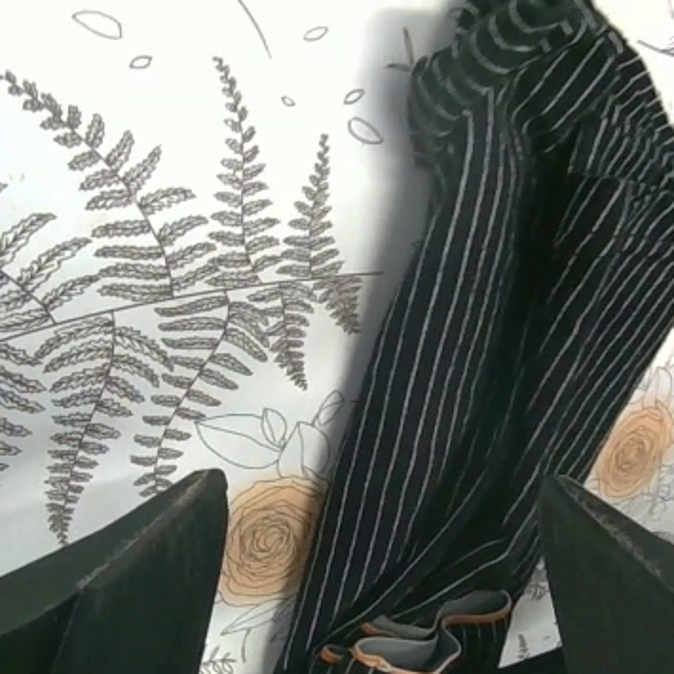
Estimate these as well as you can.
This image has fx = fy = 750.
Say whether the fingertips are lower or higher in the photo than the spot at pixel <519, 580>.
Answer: higher
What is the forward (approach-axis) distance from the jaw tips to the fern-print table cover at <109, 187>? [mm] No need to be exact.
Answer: 43
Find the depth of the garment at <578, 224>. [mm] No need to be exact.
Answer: 189
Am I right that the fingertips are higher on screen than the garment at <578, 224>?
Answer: nope
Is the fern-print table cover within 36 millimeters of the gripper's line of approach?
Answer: nope
